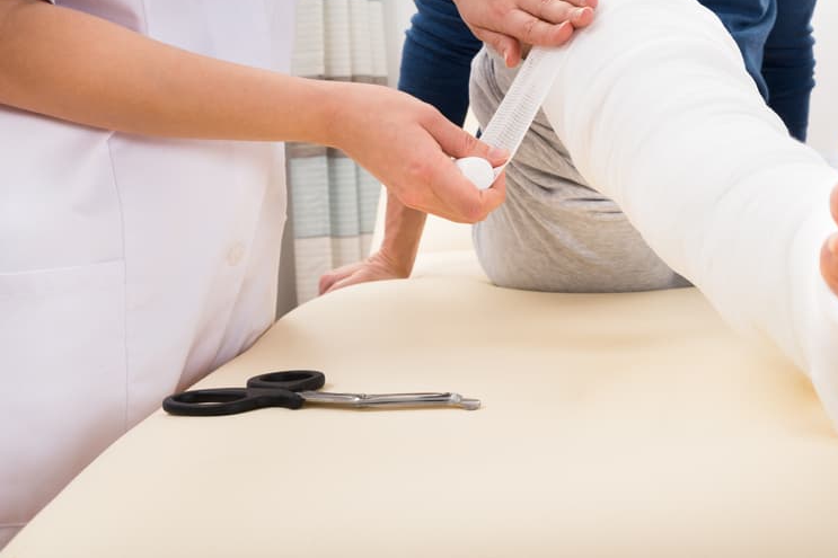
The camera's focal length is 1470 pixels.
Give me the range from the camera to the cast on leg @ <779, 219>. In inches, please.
30.1 in

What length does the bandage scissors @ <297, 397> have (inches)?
7.0 in

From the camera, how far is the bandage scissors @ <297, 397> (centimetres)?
83.5 cm

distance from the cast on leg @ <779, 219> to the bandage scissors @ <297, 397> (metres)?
0.291 m

